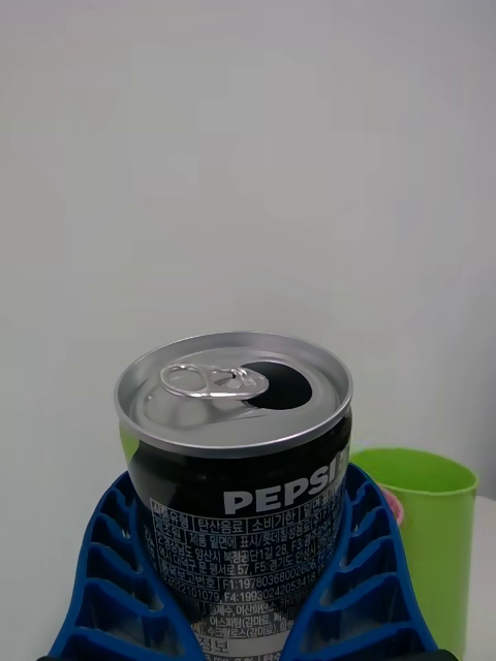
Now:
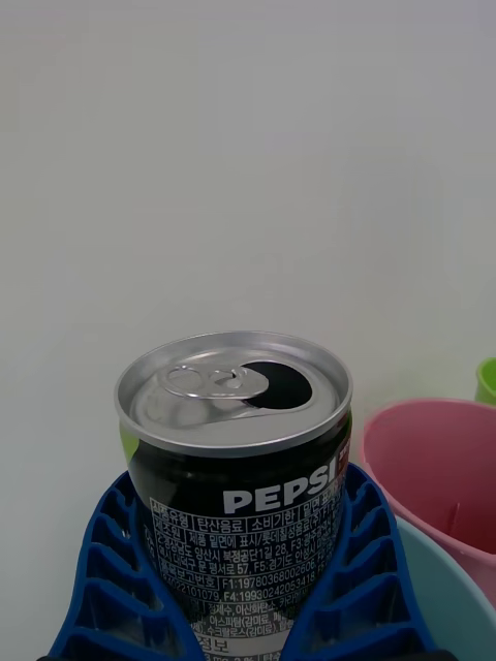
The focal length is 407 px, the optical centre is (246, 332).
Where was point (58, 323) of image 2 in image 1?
[80, 412]
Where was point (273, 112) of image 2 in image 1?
[202, 305]
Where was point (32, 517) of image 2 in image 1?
[46, 534]
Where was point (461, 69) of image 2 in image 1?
[317, 277]
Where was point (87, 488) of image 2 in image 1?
[81, 517]
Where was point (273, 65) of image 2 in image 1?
[202, 284]
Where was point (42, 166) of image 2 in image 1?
[83, 333]
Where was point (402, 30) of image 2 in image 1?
[276, 262]
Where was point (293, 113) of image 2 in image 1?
[214, 305]
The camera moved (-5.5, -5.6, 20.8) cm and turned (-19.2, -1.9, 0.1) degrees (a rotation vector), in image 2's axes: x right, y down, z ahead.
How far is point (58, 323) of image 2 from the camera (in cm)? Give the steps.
Match in image 1: (80, 412)
Lens distortion: small
Without the rotation = (80, 412) rotated by (19.2, 1.9, -0.1) degrees = (97, 274)
Shift in y = 274 - 323 = -49 px
Pixels from centre = 274 - 332 = -58 px
Depth = (focal length * move down - pixels from centre * move ahead) / shift = (407 * (-5.6) - (-58) * 20.8) / (-49) = (-2279.2 - (-1206.4)) / (-49) = -1072.8 / (-49) = 21.9 cm
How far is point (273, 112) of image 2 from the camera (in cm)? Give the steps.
Match in image 1: (202, 305)
Lens distortion: small
Without the rotation = (202, 305) rotated by (19.2, 1.9, -0.1) degrees = (212, 160)
Shift in x = 212 - 273 = -61 px
Pixels from centre = 212 - 246 = -34 px
Depth = (focal length * move right - pixels from centre * move ahead) / shift = (407 * (-5.5) - (-34) * 20.8) / (-61) = (-2238.5 - (-707.2)) / (-61) = -1531.3 / (-61) = 25.1 cm
